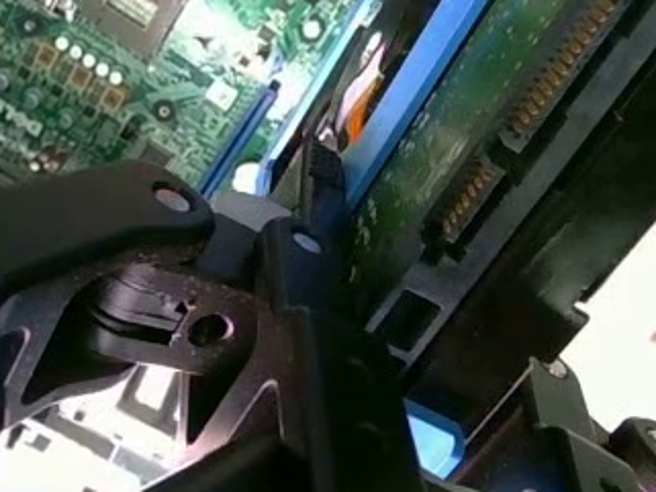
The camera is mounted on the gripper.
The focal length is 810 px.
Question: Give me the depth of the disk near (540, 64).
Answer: 11.6 cm, roughly.

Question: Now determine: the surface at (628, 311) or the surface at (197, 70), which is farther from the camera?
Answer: The surface at (628, 311) is the more distant one.

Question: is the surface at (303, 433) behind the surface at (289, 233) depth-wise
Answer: no

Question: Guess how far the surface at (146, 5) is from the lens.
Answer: 39.0 cm, roughly.

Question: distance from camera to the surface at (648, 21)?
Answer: Approximately 11.0 cm.

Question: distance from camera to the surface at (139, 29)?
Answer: About 39.6 cm.

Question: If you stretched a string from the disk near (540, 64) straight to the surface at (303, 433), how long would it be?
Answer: Around 6.6 cm.

